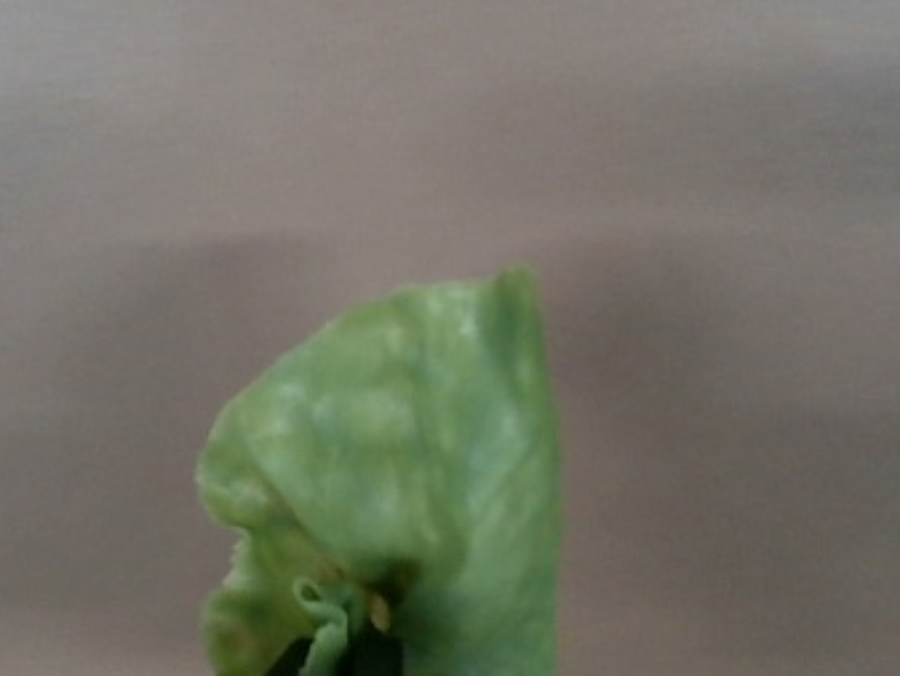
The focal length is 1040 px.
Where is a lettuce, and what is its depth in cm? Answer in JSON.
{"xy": [380, 471], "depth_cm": 15.2}
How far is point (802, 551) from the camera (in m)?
0.270
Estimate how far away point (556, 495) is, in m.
0.163
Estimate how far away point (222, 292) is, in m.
0.257
